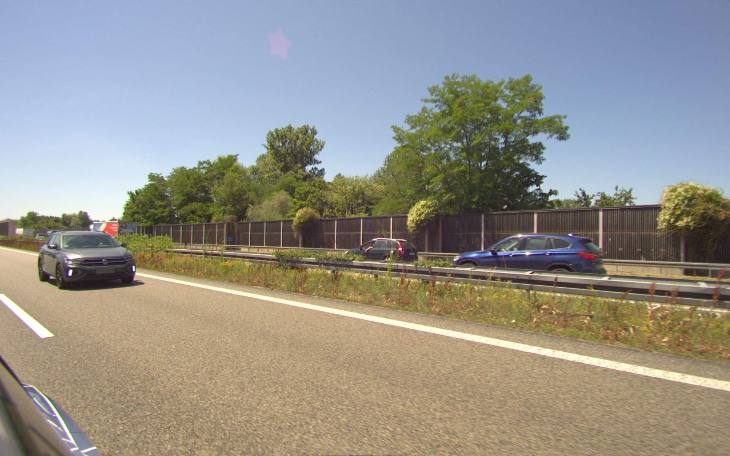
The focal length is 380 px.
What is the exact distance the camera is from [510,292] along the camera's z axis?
23.8ft

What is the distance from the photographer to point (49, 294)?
931cm

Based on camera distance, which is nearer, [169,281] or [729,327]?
[729,327]

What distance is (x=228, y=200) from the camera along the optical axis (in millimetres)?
62327

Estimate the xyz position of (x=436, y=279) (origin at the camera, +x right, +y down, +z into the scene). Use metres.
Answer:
(1.75, 1.16, 8.59)

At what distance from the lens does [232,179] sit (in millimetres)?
62462

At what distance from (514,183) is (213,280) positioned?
2736 cm

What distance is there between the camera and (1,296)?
8.97 metres

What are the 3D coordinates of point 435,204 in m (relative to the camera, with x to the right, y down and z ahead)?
(6.23, -1.76, 31.13)

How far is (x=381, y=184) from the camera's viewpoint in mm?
52434

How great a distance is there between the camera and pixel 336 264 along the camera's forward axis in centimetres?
1078

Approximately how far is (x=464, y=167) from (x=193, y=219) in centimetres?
4975

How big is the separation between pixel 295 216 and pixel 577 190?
32184 millimetres

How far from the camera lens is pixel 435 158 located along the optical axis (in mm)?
31818

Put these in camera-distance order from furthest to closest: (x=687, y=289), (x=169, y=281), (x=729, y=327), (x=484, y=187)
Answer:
1. (x=484, y=187)
2. (x=169, y=281)
3. (x=687, y=289)
4. (x=729, y=327)

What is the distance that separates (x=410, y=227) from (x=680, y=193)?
17332mm

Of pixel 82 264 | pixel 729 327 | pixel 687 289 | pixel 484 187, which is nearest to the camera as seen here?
pixel 729 327

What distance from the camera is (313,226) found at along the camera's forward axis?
139ft

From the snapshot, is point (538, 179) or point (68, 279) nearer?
point (68, 279)

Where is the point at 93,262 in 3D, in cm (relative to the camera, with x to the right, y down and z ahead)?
(-933, 122, 1331)

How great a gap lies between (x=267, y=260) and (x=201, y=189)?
60.2 meters

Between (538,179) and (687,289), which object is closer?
(687,289)

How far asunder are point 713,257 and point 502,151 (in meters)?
23.2
